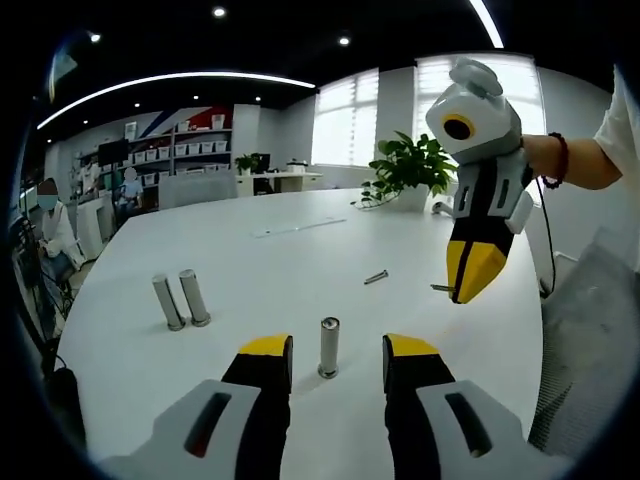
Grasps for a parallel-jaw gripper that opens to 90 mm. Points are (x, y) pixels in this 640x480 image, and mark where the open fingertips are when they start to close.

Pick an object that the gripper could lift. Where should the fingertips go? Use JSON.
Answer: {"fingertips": [[181, 314], [204, 283]]}

